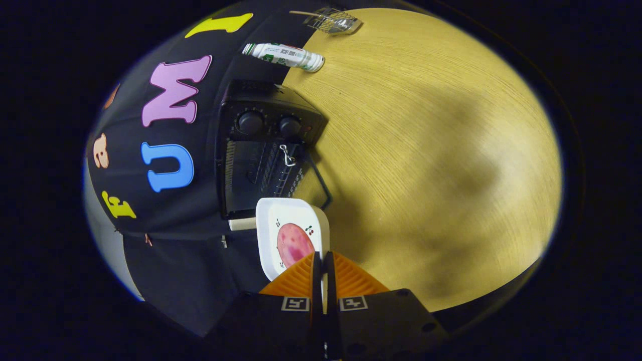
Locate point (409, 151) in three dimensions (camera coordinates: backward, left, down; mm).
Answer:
(-184, -106, -51)

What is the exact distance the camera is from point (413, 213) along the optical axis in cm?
18.9

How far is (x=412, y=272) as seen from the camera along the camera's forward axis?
0.186 meters

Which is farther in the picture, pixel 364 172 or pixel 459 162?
pixel 364 172

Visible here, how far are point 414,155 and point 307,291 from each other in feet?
0.643

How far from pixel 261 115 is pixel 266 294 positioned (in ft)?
0.803

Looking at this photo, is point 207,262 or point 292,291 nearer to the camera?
point 292,291

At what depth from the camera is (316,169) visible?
27.1 cm

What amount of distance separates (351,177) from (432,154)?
0.138 m

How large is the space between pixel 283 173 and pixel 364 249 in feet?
0.763

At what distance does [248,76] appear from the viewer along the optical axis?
46.7cm

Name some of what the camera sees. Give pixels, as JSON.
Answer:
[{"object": "white plate", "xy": [281, 221]}, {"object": "bottle", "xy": [283, 55]}, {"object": "toaster oven", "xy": [261, 150]}]

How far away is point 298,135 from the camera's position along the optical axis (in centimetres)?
28.2

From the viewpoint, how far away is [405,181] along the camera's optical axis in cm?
19.5

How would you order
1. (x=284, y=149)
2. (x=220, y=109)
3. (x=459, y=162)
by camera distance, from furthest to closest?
(x=284, y=149) > (x=220, y=109) > (x=459, y=162)

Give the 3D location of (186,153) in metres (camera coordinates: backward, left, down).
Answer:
(-0.569, 0.673, -0.189)

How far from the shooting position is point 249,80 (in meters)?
0.294

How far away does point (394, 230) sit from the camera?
0.698 feet
